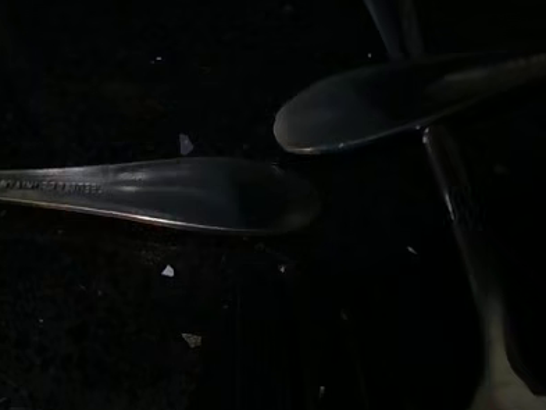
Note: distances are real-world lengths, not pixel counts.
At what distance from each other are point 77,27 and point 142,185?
5.8 centimetres

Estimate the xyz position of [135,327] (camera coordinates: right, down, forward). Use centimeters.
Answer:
(-2.8, 2.5, 11.2)

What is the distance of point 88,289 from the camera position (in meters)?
0.117

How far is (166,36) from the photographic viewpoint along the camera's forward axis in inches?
6.00

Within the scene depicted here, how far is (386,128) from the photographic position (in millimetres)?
126

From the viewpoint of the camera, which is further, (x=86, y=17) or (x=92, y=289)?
(x=86, y=17)

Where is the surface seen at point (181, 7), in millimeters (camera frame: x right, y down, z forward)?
(-26, -56, 158)

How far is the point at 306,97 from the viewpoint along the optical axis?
133 millimetres

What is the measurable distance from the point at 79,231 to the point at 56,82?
0.046 metres

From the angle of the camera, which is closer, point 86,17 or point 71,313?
point 71,313

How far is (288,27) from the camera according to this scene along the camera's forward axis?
147 millimetres

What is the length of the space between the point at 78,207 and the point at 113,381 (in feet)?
0.135

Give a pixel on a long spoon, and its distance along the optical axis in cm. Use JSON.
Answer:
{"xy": [124, 191], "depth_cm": 12.8}

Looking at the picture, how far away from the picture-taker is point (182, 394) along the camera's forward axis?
102mm

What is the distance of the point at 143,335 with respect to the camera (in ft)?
0.363

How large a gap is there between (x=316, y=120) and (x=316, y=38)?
0.087ft

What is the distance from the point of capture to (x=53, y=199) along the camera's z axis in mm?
128

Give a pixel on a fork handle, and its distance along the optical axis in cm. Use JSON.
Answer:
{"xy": [464, 236], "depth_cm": 11.3}
